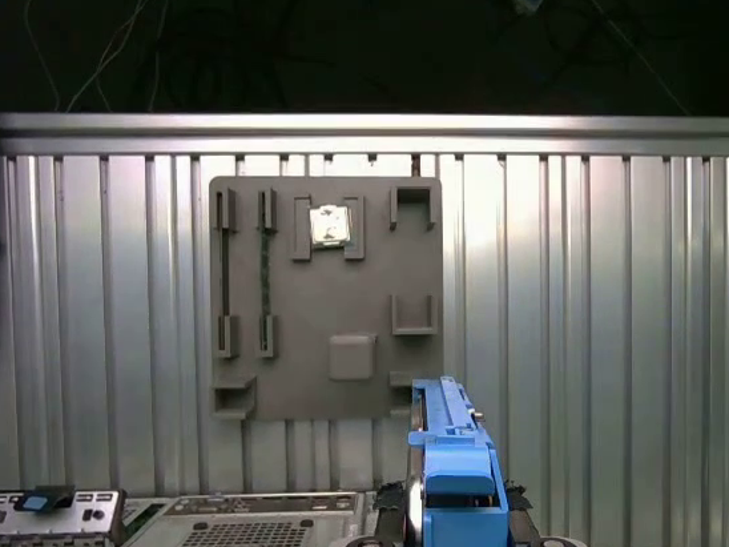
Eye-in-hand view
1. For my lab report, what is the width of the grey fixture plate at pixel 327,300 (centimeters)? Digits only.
20.2
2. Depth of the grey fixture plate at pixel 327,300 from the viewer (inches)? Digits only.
18.4
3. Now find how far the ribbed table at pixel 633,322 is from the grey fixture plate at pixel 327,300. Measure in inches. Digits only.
11.2
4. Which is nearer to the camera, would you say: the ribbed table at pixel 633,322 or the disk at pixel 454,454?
disk
